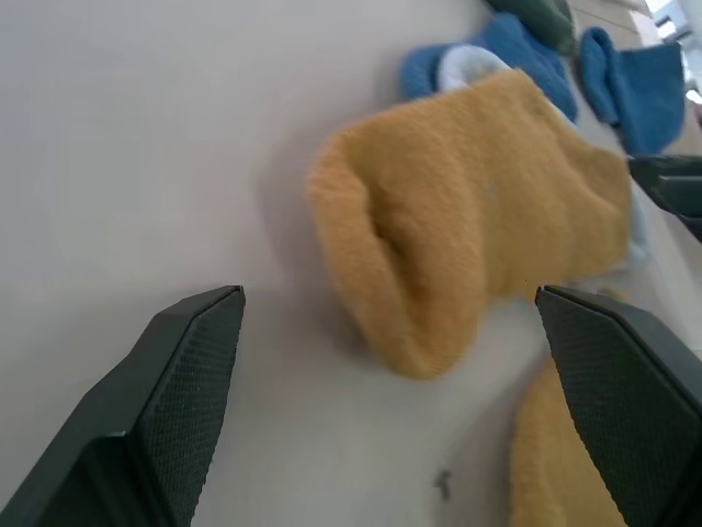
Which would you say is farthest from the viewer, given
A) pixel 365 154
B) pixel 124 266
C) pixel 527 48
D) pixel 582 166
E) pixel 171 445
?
pixel 527 48

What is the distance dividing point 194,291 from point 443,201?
6.8 cm

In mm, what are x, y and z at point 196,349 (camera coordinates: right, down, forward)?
(-26, 14, 72)

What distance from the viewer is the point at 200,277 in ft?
0.327

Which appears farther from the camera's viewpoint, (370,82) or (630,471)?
(370,82)

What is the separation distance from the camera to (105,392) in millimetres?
60

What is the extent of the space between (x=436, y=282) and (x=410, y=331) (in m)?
0.014

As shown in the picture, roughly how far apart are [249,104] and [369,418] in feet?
0.303

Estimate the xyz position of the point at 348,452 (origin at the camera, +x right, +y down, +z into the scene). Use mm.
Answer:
(-1, 47, 108)

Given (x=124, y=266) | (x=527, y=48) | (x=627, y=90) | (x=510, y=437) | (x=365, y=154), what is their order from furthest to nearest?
(x=627, y=90)
(x=527, y=48)
(x=510, y=437)
(x=365, y=154)
(x=124, y=266)

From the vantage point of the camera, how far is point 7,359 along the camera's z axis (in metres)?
0.075

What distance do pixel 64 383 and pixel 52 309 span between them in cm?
1.4

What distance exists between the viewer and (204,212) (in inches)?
4.13

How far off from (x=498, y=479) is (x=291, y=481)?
7.4 cm

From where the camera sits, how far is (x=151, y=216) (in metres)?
0.098

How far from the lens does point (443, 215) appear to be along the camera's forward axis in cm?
11.7

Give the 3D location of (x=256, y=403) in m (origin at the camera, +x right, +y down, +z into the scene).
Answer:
(-0.022, 0.031, 0.097)

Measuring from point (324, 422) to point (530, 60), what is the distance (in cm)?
21.1

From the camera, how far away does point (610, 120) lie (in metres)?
0.305

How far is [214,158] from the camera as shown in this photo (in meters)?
0.111

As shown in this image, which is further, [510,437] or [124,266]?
[510,437]

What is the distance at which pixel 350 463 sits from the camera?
4.22 inches

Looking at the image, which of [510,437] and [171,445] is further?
[510,437]
